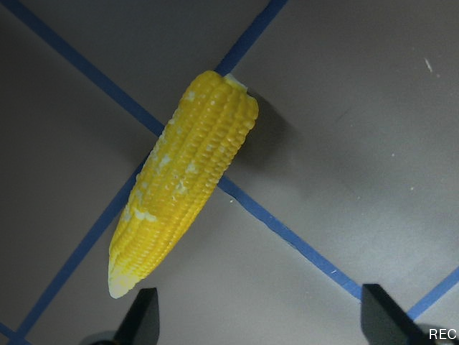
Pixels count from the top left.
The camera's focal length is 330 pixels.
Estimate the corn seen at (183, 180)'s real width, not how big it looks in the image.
1.9 in
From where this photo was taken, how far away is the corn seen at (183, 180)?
8.1 in
